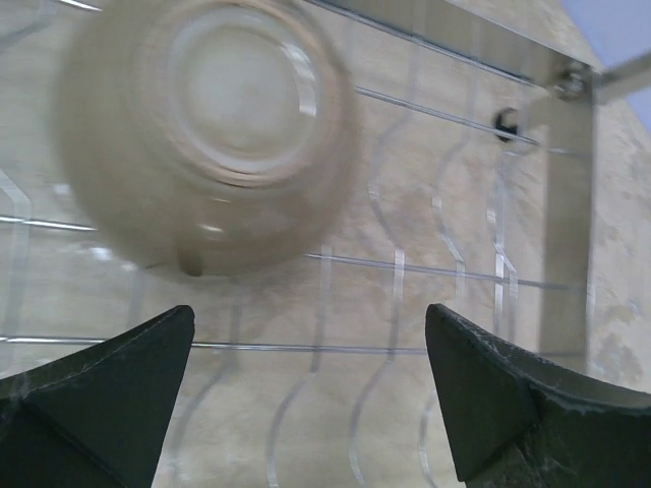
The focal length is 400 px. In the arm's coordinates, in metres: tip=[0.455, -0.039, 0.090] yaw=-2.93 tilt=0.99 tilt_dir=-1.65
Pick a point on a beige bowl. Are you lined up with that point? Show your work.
Beige bowl: at (209, 137)
Spot straight below the gripper: (261, 305)
Offset right in the picture ~ -0.041 m
Offset up in the picture ~ 0.051 m
Picture right, in the arm's axes = (cos(yaw), sin(yaw)) = (cos(-2.93), sin(-2.93)) = (-0.978, -0.210)
Picture up, in the arm's axes = (-sin(yaw), cos(yaw)) = (0.210, -0.978)
Move = offset right * picture right + offset up * picture up = -0.041 * (-0.978, -0.210) + 0.051 * (0.210, -0.978) = (0.051, -0.041) m
Goal = tip + move = (0.455, -0.039) + (0.051, -0.041) = (0.506, -0.080) m
Length of the move = sqrt(0.051**2 + (-0.041)**2) = 0.065 m
Lined up (within 0.02 m)? 0.065 >= 0.02, so no
